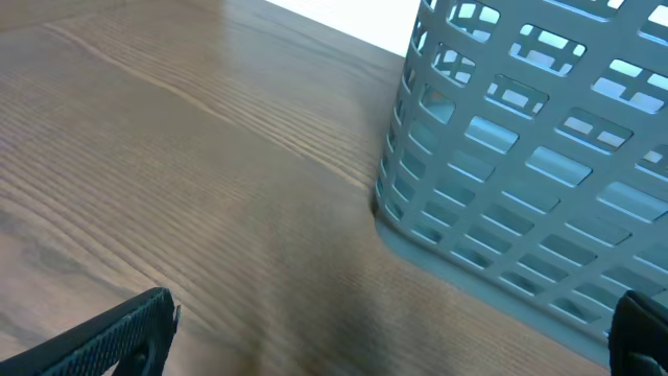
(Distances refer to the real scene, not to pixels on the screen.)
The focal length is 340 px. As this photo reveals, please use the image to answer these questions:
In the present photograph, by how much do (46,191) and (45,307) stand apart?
9.8cm

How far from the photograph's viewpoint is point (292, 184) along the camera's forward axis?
1.037 ft

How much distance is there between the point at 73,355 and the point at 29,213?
0.247m

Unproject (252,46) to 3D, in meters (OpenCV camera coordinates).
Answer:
(-0.121, -0.206, 0.489)

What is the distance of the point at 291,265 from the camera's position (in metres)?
0.257

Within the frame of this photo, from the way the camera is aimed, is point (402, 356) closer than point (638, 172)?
No

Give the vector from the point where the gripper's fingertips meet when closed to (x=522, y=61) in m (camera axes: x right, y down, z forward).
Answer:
(0.084, -0.091, 0.054)

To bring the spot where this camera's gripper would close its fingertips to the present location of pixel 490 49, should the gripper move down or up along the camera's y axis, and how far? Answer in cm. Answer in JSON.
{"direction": "up", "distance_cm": 9.7}

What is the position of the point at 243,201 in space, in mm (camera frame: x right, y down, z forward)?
(-79, 10, 290)

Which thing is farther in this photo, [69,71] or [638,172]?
[69,71]

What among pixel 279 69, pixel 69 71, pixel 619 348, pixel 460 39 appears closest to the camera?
pixel 619 348

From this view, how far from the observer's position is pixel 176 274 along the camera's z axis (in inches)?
9.17

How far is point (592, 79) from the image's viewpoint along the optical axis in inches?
5.61

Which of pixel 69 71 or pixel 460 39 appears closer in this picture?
pixel 460 39

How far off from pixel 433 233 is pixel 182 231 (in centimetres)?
19.1

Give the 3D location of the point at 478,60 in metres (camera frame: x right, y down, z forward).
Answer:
(0.066, -0.060, 0.157)

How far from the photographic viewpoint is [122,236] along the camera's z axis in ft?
0.797

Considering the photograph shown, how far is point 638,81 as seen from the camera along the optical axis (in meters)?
0.307

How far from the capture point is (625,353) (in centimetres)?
7.9

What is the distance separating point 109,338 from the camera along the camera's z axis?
2.77 inches

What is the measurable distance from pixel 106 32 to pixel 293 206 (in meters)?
0.358

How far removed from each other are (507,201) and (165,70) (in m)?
0.392

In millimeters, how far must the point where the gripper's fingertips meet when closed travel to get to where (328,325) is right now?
149

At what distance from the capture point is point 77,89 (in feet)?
1.122

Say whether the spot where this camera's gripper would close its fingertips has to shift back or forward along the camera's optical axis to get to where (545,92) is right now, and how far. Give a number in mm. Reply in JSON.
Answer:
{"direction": "forward", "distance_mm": 58}

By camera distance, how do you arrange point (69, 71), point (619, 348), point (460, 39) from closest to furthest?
point (619, 348) < point (460, 39) < point (69, 71)

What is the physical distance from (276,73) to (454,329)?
366mm
